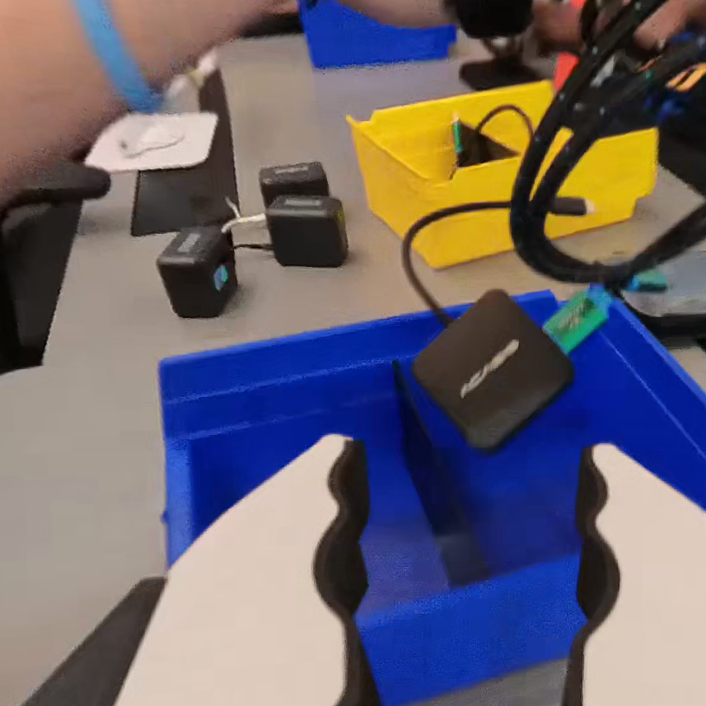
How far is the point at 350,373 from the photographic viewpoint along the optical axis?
0.435 m

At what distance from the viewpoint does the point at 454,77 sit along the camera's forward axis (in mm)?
1344

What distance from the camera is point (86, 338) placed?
698 millimetres

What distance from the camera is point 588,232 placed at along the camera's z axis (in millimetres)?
779

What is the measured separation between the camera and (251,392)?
429 millimetres

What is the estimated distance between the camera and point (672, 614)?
0.243ft
